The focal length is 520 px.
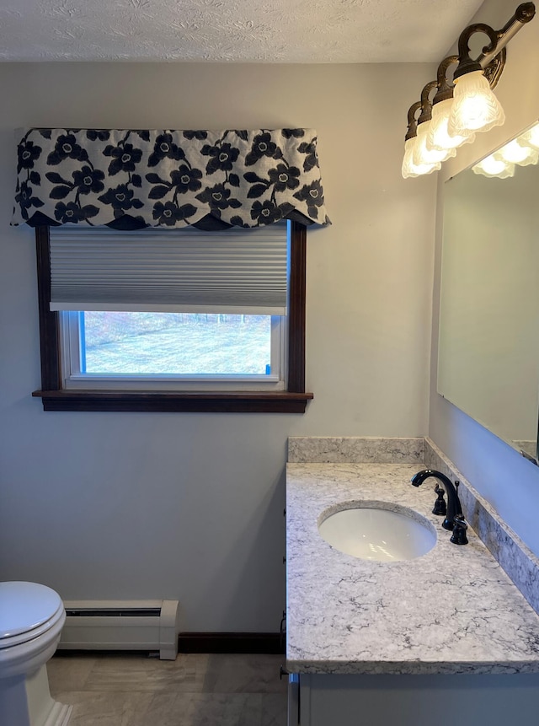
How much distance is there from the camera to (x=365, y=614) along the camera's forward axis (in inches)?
44.6

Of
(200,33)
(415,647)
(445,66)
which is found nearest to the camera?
(415,647)

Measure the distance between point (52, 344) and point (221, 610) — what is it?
1281 millimetres

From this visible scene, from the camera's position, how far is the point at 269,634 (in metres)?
2.17

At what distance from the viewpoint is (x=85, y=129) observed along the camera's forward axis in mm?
1885

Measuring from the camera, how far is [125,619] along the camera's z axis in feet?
6.97

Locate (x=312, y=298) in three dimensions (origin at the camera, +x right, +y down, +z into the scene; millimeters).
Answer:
(163, -245, 2012)

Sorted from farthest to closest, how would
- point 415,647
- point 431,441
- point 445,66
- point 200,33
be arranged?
point 431,441, point 200,33, point 445,66, point 415,647

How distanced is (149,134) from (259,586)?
180 centimetres

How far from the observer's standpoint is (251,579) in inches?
85.2

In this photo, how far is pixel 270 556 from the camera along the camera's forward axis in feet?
7.05

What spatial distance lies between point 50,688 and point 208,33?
2399mm

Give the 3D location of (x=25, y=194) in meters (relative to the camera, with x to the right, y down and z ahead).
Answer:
(-0.88, -0.60, 1.88)

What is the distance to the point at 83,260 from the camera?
1981mm

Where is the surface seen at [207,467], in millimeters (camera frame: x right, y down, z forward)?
(-249, 420, 2107)

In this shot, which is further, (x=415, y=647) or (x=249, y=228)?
(x=249, y=228)

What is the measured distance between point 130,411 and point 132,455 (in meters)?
0.18

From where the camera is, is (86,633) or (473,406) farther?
(86,633)

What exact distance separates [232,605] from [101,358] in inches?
45.2

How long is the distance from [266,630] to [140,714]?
57 cm

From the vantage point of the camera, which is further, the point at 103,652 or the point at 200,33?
the point at 103,652

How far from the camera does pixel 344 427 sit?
2.08 m

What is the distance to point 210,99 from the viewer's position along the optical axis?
1932mm
